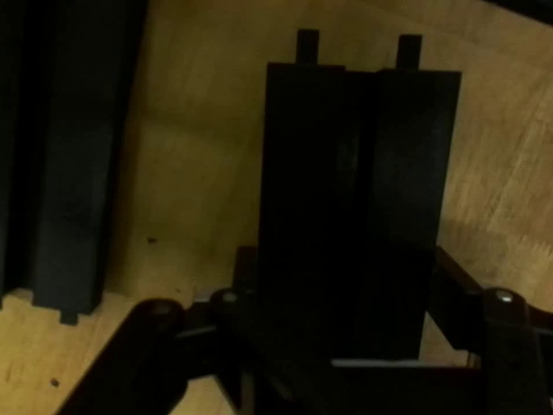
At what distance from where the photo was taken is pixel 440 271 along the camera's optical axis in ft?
0.487

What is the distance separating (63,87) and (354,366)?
157mm

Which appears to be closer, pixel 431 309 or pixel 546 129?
pixel 431 309

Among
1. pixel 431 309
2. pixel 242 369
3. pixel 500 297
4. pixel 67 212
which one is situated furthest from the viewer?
pixel 67 212

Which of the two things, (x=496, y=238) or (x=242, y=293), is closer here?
(x=242, y=293)

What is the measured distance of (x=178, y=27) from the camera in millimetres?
185

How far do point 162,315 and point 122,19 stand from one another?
0.408 feet

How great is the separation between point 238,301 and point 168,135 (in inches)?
4.10

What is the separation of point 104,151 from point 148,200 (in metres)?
0.031

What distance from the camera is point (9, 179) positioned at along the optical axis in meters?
0.175

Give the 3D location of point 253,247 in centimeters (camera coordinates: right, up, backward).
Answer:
(-0.9, -1.5, -15.4)

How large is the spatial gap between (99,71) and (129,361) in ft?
0.421

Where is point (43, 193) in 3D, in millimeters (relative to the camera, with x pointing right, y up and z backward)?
(-103, 6, -183)

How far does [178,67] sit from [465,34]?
126 millimetres

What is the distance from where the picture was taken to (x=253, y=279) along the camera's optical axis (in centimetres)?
13.4

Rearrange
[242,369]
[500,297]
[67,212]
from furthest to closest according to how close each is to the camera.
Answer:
[67,212]
[500,297]
[242,369]

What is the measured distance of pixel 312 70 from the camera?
13.4cm

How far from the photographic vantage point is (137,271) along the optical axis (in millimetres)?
205

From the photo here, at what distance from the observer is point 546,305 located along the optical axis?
0.211m

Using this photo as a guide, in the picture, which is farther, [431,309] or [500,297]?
[431,309]

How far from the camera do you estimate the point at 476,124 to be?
0.195m

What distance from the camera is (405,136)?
0.454ft

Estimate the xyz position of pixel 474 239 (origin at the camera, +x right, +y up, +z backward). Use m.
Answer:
(0.094, -0.015, -0.204)
